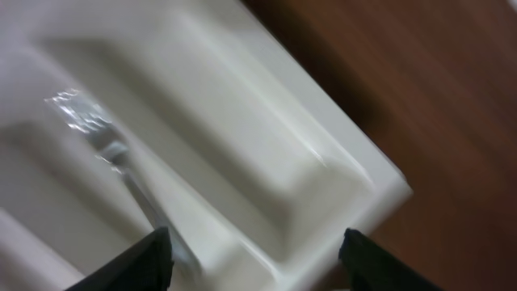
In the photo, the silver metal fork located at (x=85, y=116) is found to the left of the gripper.
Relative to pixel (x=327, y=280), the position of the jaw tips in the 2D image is higher.
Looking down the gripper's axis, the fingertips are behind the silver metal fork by 14 centimeters.
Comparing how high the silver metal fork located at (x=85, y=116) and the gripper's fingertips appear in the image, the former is higher.
